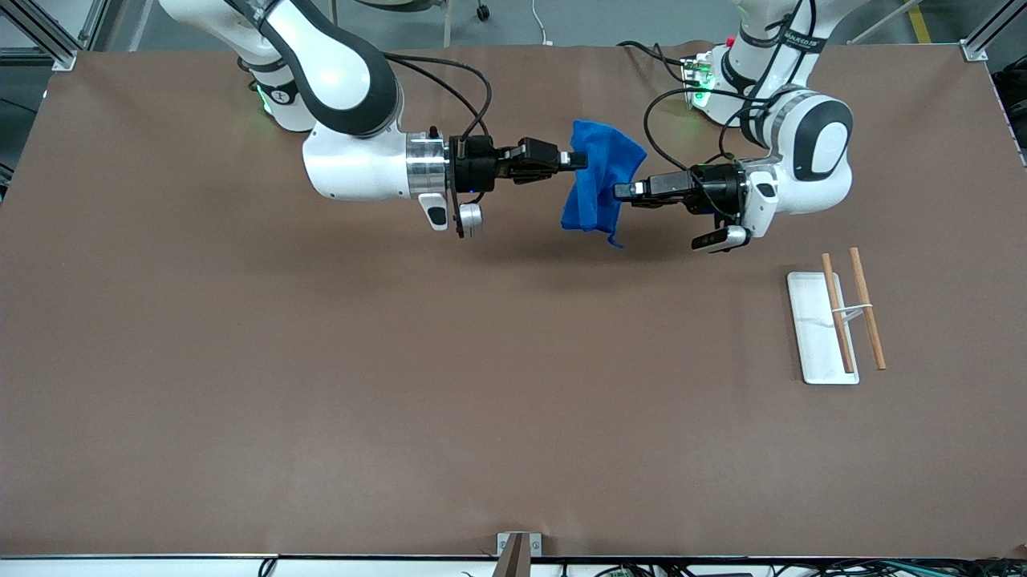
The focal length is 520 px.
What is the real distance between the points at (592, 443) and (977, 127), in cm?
123.5
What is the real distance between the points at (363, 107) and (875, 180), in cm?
121.7
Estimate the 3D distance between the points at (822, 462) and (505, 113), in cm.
103.1
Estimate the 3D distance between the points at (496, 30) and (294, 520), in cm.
226.9
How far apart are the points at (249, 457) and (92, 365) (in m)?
0.410
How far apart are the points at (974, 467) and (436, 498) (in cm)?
103.0
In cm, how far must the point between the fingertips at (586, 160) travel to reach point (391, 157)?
26.0
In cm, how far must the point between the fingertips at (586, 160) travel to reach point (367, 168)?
28.9
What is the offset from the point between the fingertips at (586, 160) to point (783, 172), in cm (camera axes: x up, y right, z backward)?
-0.6, 29.2, -4.7
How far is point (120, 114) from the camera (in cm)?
132.9
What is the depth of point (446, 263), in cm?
117.6
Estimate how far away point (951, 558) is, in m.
0.942
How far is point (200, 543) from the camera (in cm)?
98.2
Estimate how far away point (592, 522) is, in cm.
98.0
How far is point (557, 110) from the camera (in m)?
1.300
